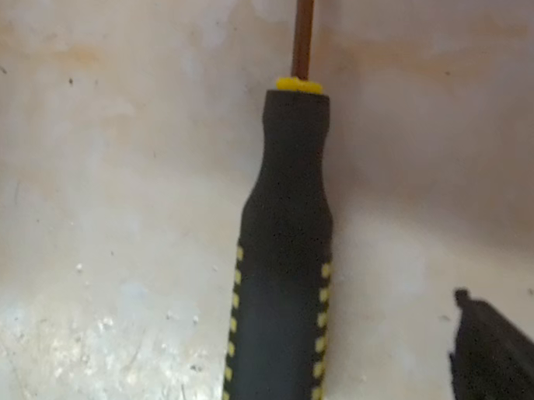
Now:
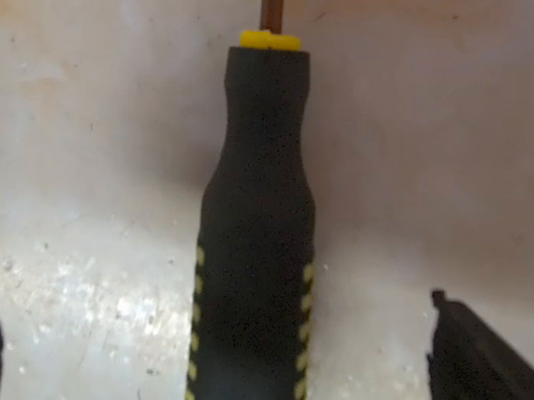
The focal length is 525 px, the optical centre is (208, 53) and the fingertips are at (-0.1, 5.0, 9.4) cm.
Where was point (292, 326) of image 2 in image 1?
[313, 313]
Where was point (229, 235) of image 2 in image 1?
[263, 237]
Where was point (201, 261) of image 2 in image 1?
[241, 258]
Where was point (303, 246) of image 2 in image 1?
[324, 251]
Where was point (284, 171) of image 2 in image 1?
[309, 191]
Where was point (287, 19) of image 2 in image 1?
[313, 70]
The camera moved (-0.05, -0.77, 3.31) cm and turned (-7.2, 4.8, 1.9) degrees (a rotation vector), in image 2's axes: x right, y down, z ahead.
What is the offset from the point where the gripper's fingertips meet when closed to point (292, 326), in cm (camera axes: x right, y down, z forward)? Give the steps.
Same point in image 1: (313, 313)
Lens distortion: small
Corrected for the turn = (313, 313) rotated by (7.2, -4.8, -1.9) degrees = (271, 230)
Parallax in y = 230 − 326 = -96 px
Pixels from centre = 230 − 53 = 177 px
Depth = (focal length × move down − pixels from centre × move ahead) / parallax = (525 × (-0.77) − 177 × 3.31) / (-96) = (-404.25 − 585.87) / (-96) = -990.12 / (-96) = 10.3 cm
Right of the camera ≈ 1.7 cm
Down from the camera ≈ 5.0 cm
Offset = (right, down, depth) − fingertips = (1.7, 5.0, 10.3) − (-0.1, 5.0, 9.4) = (1.8, 0.0, 0.9) cm
Between the fingers? maybe
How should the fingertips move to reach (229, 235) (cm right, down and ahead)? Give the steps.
Same point in image 1: (263, 237)
Lens distortion: small
Corrected for the turn = (263, 237) rotated by (7.2, -4.8, -1.9) degrees = (222, 164)
Parallax in y = 164 − 235 = -71 px
Pixels from centre = 164 − 53 = 111 px
Depth = (focal length × move down − pixels from centre × move ahead) / parallax = (525 × (-0.77) − 111 × 3.31) / (-71) = (-404.25 − 367.41) / (-71) = -771.66 / (-71) = 10.9 cm
Right of the camera ≈ 0.5 cm
Down from the camera ≈ 3.6 cm
Offset = (right, down, depth) − fingertips = (0.5, 3.6, 10.9) − (-0.1, 5.0, 9.4) = (0.6, -1.4, 1.5) cm
Between the fingers? no
